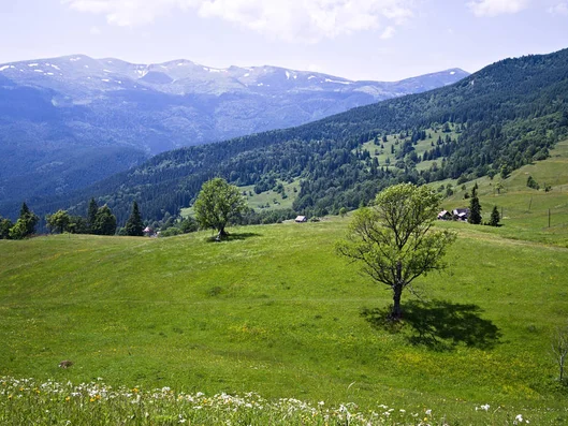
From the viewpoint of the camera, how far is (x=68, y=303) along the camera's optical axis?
203 ft

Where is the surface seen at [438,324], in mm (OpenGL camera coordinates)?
(18353, -13302, -46852)

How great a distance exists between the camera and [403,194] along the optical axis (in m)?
49.5

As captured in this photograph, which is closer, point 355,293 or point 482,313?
point 482,313

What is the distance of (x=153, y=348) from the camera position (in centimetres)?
4344

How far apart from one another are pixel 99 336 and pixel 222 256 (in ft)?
106

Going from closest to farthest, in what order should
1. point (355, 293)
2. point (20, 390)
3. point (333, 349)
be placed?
point (20, 390), point (333, 349), point (355, 293)

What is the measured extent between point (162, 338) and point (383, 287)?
3287cm

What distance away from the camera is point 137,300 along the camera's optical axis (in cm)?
6075

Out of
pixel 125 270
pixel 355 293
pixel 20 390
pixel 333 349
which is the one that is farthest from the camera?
pixel 125 270

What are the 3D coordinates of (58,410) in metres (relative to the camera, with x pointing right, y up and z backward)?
(-5.65, -4.96, -9.54)

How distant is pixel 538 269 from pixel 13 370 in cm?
6863

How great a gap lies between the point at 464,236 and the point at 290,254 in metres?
36.3

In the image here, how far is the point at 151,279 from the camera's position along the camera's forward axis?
69387mm

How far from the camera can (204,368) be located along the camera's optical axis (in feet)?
119

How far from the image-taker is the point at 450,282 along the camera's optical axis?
2310 inches

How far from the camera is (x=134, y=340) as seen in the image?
46.4 metres

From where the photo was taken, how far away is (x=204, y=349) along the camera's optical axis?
145ft

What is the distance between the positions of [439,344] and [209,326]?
27.4m

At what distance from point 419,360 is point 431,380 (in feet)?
10.2

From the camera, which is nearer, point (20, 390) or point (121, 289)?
point (20, 390)

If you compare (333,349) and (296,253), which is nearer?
(333,349)

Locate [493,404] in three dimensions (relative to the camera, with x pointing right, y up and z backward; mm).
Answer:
(17611, -16117, -33348)
